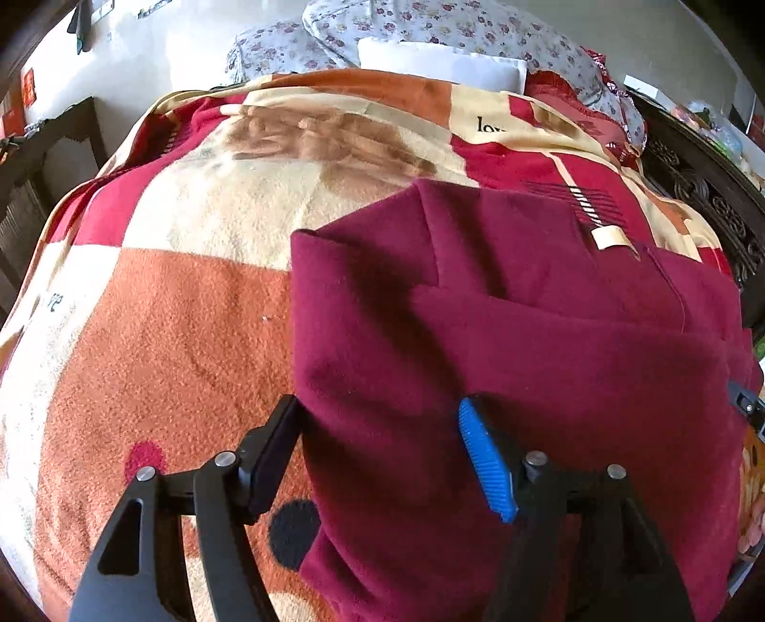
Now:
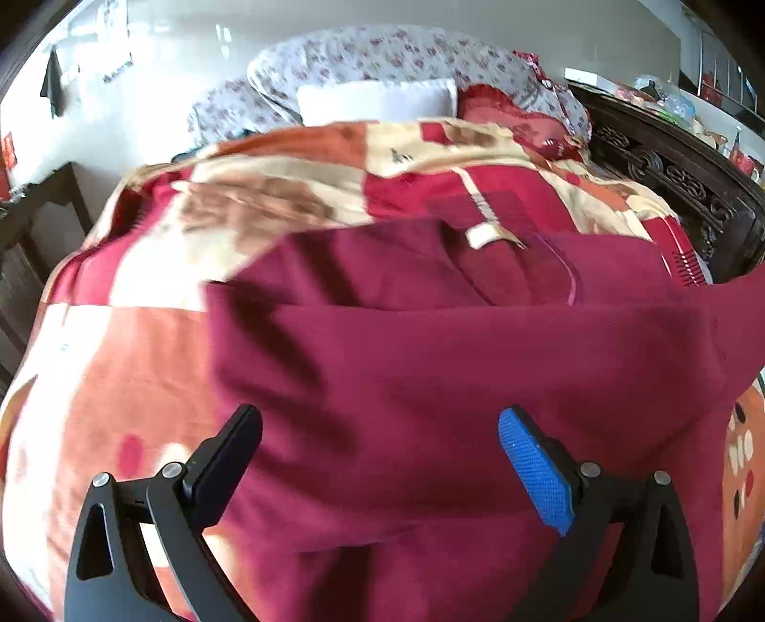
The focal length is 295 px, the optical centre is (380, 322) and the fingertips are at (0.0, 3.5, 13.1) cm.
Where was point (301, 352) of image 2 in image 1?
[441, 355]
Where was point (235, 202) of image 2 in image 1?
[306, 133]
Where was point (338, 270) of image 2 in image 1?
[487, 244]
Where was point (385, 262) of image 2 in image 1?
[540, 247]
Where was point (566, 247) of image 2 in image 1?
[666, 266]
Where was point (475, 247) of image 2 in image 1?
[601, 248]
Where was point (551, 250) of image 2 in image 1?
[658, 267]
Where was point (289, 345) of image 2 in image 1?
[426, 342]
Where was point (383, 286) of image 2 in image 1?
[540, 278]
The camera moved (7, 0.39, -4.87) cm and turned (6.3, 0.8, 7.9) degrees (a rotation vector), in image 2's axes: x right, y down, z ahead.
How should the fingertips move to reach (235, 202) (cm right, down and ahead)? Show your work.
Match in image 1: (306, 133)
Lens distortion: too large to triangulate
Depth ≈ 26.6 cm
Right of the camera ≈ -15.4 cm
Down from the camera ≈ -12.7 cm
Offset = (right, down, depth) - fingertips = (-15.4, -12.7, 26.6) - (0.0, 3.5, 13.1) = (-15.4, -16.2, 13.5) cm
Between the fingers? no
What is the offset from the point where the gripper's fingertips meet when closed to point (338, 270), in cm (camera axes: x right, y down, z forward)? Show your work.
Match in image 1: (487, 244)
Lens distortion: small
With the camera's turn undone = (487, 244) rotated by (-6.3, -0.8, -7.9) degrees = (471, 265)
Disparity in x = 471 - 338 = 133 px
Pixels from centre = 471 - 380 = 91 px
Depth = (focal length · move right - pixels from centre · move ahead) / disparity = (295 · 7 - 91 · (-4.87)) / 133 = (2065 - (-443.17)) / 133 = 2508.17 / 133 = 18.9 cm
Right of the camera ≈ -2.8 cm
Down from the camera ≈ -3.4 cm
Offset = (right, down, depth) - fingertips = (-2.8, -3.4, 18.9) - (0.0, 3.5, 13.1) = (-2.8, -6.9, 5.8) cm
Between the fingers? no
